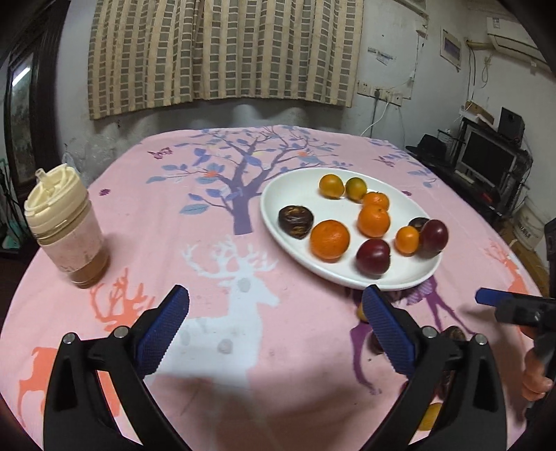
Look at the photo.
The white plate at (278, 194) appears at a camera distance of 30 cm.
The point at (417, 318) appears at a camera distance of 18 cm.
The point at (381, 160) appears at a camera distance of 55 cm.
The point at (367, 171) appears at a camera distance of 47 cm.
